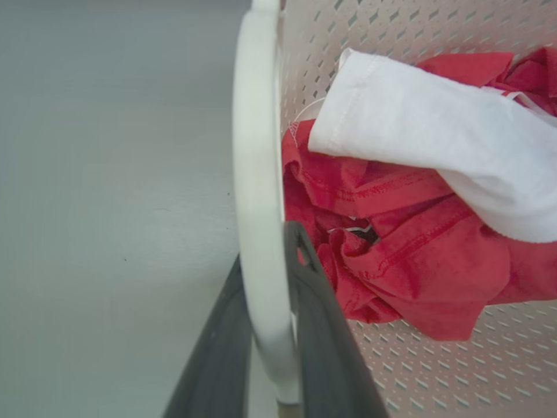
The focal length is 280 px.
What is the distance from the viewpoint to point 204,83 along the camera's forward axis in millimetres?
244

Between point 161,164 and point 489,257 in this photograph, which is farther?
point 161,164

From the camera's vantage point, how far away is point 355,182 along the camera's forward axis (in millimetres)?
164

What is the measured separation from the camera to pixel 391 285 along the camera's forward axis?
0.169 m

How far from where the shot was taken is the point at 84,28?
0.753 feet

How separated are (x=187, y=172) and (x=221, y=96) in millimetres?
72

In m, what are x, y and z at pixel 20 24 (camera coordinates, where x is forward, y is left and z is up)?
(0.222, 0.213, 0.153)

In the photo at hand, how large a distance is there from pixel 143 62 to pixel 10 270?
207mm

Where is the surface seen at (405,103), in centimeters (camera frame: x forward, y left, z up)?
(13.3, -5.9, 4.9)

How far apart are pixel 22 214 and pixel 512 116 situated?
0.341 meters

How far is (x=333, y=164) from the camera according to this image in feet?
0.536

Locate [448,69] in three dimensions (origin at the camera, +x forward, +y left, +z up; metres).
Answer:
(0.191, -0.114, 0.094)

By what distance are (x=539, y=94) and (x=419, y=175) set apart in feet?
0.420

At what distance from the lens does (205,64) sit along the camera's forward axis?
0.799ft

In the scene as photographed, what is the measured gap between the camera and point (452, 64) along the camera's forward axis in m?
0.191

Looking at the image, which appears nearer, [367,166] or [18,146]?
[367,166]

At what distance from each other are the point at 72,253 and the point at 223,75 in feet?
0.649

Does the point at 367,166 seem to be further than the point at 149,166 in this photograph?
No

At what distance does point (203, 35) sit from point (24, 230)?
22.4cm

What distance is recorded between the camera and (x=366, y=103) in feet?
0.453

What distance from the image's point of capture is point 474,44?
19.9 centimetres
